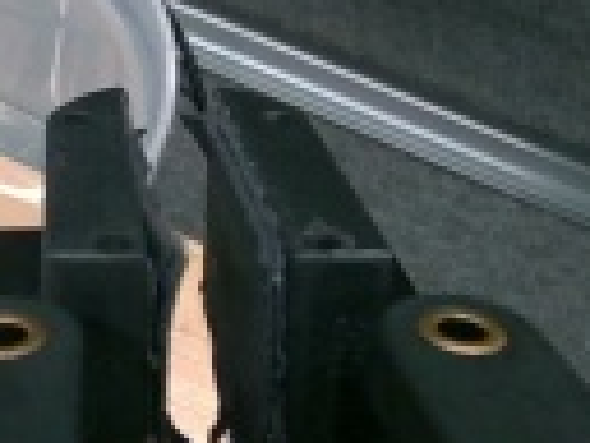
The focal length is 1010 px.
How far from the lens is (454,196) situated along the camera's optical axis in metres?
1.188

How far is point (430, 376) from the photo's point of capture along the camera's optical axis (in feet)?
0.236

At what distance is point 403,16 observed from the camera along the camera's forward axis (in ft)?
4.260

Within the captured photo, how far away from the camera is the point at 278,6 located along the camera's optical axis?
125.3 cm

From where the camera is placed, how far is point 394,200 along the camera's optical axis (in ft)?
3.827

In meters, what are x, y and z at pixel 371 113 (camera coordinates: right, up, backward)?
(0.084, 0.128, -1.209)

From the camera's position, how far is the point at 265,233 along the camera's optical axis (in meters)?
0.086

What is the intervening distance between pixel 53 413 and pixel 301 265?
0.080 ft

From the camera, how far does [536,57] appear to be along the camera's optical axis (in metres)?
1.318

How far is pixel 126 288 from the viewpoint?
0.081 m

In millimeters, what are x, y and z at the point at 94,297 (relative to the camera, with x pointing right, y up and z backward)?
(-16, -6, -81)

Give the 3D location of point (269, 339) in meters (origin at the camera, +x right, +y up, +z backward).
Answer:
(-0.002, -0.009, -0.083)

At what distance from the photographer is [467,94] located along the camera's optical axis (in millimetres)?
1259
